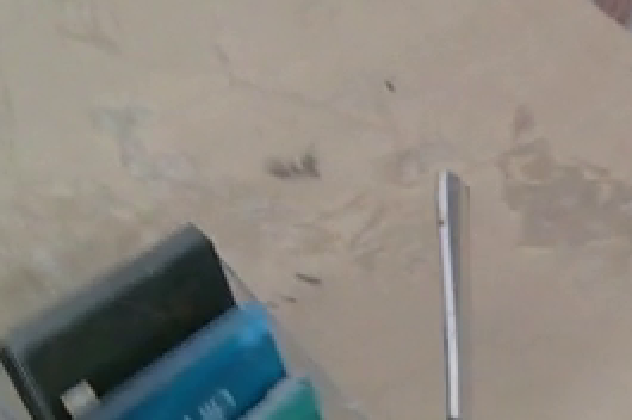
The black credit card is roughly 36 millimeters across.
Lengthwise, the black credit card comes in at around 87 millimeters.
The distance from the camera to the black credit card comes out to 333 millimeters.
